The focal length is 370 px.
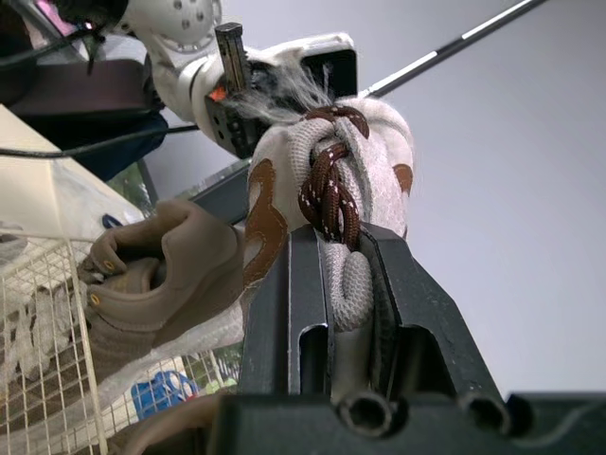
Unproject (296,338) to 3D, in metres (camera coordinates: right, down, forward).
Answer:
(-0.001, 0.018, 0.060)

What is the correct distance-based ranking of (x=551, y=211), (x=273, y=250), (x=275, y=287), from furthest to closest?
(x=551, y=211)
(x=273, y=250)
(x=275, y=287)

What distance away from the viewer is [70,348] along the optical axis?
9.74 inches

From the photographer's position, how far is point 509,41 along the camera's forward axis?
97.6 centimetres

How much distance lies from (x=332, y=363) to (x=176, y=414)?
0.554ft

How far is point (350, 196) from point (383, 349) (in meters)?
0.039

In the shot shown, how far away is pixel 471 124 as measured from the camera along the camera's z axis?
0.936m

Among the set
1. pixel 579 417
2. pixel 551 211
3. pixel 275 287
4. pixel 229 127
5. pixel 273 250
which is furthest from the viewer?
pixel 551 211

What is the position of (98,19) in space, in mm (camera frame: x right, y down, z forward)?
(-139, -142, 253)

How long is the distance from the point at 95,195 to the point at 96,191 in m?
0.022

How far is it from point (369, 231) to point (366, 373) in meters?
0.031

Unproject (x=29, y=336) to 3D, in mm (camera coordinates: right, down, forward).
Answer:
(-190, 78, 257)

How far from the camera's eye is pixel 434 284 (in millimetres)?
71

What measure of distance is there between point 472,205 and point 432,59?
411mm

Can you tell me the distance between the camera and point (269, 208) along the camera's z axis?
0.113m

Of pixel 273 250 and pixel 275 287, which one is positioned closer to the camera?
pixel 275 287

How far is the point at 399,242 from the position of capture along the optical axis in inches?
3.22

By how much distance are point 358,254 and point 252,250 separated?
0.049 m

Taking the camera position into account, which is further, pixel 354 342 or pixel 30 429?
pixel 30 429

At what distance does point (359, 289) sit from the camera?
0.242 feet

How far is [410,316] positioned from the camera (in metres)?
0.064

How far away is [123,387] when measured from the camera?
283 mm

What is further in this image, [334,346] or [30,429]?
[30,429]
